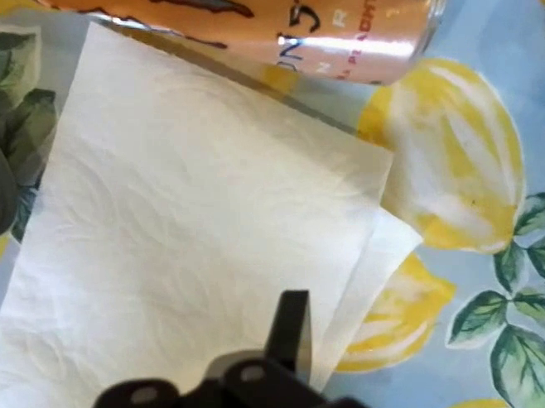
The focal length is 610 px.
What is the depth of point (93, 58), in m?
0.24
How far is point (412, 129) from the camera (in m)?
0.25
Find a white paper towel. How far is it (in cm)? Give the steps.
Position in the image: (210, 195)
Edge pixels: (33, 213), (361, 320)
Span in the image = sqrt((361 - 33)^2 + (320 - 213)^2) = 345 px
Real span: about 14.8 cm
Distance = focal length * real span / span in the image = 610 * 14.8 / 345 = 26.2 cm
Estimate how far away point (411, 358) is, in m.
0.29
